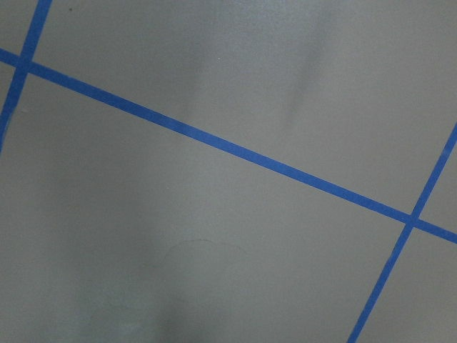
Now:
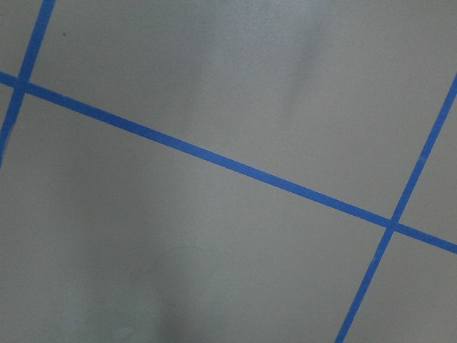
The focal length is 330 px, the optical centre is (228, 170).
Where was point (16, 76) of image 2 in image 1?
[18, 54]
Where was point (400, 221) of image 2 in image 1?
[420, 217]
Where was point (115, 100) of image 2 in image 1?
[124, 82]
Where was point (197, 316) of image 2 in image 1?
[207, 312]
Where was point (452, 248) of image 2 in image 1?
out of view
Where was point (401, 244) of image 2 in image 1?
[420, 240]
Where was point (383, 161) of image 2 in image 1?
[405, 154]
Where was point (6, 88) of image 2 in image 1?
[7, 67]
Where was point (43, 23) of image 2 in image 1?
out of view
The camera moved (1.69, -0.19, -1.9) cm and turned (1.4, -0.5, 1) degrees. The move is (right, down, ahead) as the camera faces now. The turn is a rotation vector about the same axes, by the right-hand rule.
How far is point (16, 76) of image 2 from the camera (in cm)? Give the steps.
Match in image 1: (18, 54)
Lens distortion: small
Corrected for the turn = (18, 54) rotated by (-1.4, 0.5, -1) degrees = (22, 67)
Shift in y = 67 - 76 = -9 px, too small to triangulate
Estimated depth: about 29.9 cm
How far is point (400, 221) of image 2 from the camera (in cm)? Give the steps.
Match in image 1: (420, 217)
Lens distortion: small
Corrected for the turn = (420, 217) rotated by (-1.4, 0.5, -1) degrees = (425, 222)
Shift in x = 425 - 400 = 25 px
Pixels from centre = 425 - 228 = 197 px
Depth = (focal length * move right - pixels from centre * move ahead) / shift = (330 * 1.69 - 197 * (-1.9)) / 25 = (557.7 - (-374.3)) / 25 = 932 / 25 = 37.3 cm
